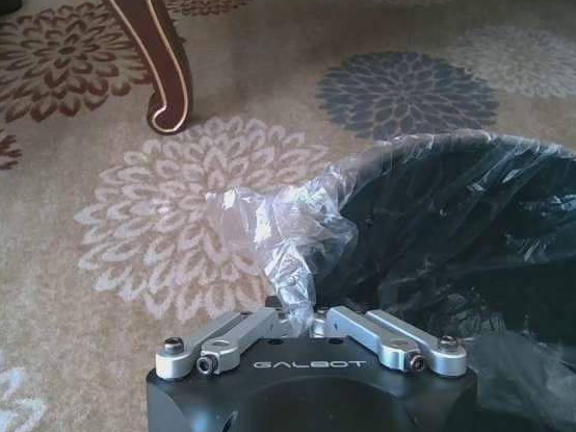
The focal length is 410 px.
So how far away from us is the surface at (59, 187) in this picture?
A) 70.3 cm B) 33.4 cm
A
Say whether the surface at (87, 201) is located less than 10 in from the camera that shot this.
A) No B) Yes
A
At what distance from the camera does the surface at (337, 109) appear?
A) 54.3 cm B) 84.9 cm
B
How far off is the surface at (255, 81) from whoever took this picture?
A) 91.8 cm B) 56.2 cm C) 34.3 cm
A
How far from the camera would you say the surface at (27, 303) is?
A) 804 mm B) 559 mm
B
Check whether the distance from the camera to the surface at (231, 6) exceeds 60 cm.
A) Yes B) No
A
